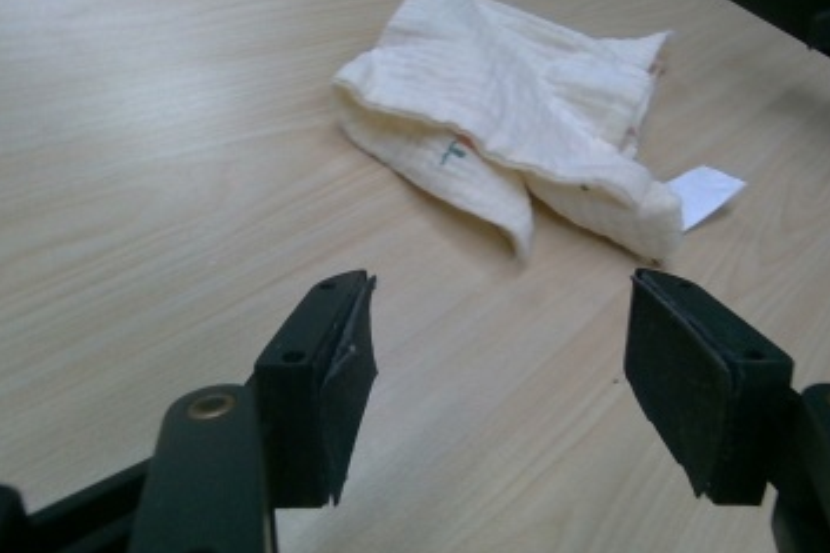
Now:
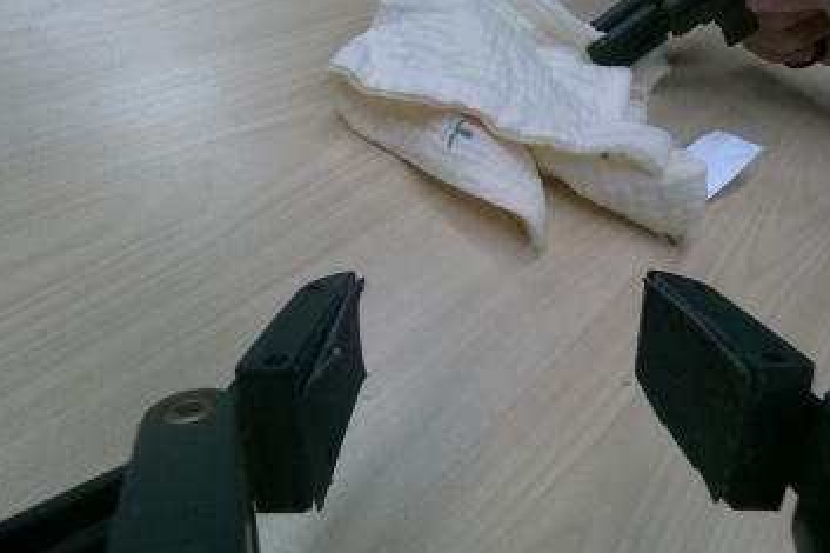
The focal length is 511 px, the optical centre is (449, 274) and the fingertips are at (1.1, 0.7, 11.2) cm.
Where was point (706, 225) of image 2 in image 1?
[687, 250]
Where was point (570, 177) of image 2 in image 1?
[553, 201]
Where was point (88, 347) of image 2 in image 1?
[104, 328]
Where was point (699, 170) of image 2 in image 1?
[673, 206]
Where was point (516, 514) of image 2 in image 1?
[500, 504]
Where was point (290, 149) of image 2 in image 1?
[300, 156]
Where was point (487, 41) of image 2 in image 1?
[485, 69]
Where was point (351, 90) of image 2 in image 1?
[352, 103]
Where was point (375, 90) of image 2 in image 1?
[375, 105]
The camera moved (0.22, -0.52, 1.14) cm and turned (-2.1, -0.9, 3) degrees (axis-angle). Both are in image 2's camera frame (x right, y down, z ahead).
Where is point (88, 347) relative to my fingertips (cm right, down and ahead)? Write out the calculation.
In image 1: (104, 328)
Lens distortion: small
With the camera's turn undone = (104, 328) rotated by (2.1, 0.9, -3) degrees = (120, 326)
Shift in x = 120 - 88 = 32 px
Pixels from centre = 120 - 449 = -329 px
Depth = (focal length · move right - pixels from centre · move ahead) / shift = (511 · 0.22 - (-329) · 1.14) / 32 = (112.42 - (-375.06)) / 32 = 487.48 / 32 = 15.2 cm
Right of the camera ≈ -10.9 cm
Down from the camera ≈ 2.2 cm
Offset = (right, down, depth) - fingertips = (-10.9, 2.2, 15.2) - (1.1, 0.7, 11.2) = (-12.0, 1.5, 4.0) cm
Between the fingers? no
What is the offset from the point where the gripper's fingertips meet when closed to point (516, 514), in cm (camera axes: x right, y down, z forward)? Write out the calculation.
In image 1: (500, 504)
Lens distortion: small
With the camera's turn undone = (500, 504) rotated by (2.1, 0.9, -3) degrees = (519, 479)
Shift in y = 479 - 514 = -35 px
Pixels from centre = 479 - 274 = 205 px
Depth = (focal length · move down - pixels from centre · move ahead) / shift = (511 · (-0.52) - 205 · 1.14) / (-35) = (-265.72 - 233.7) / (-35) = -499.42 / (-35) = 14.3 cm
Right of the camera = (x - centre x) · depth / focal length = (516 - 449) · 14.3 / 511 = 1.9 cm
Down from the camera = (y - centre y) · depth / focal length = (514 - 274) · 14.3 / 511 = 6.7 cm
Offset = (right, down, depth) - fingertips = (1.9, 6.7, 14.3) - (1.1, 0.7, 11.2) = (0.8, 6.0, 3.1) cm
Between the fingers? no
